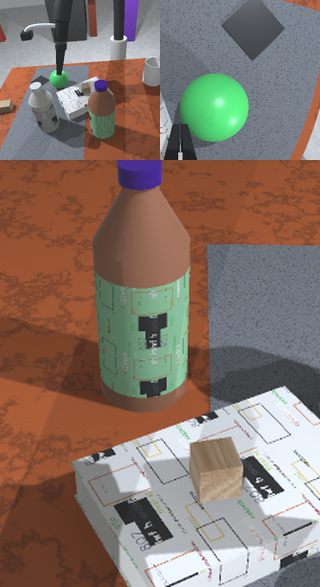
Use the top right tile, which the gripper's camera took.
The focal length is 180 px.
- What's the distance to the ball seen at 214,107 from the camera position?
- 157 mm.
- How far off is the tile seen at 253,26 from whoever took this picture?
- 217 mm.
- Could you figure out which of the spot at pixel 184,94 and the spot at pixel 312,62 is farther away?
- The spot at pixel 312,62.
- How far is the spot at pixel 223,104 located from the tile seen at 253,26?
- 108 mm.
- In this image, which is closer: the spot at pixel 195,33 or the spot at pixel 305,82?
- The spot at pixel 195,33.
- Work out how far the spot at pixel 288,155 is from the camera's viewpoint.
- 266 mm.
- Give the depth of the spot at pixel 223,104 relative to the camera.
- 159 mm.
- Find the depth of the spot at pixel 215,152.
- 245 mm.
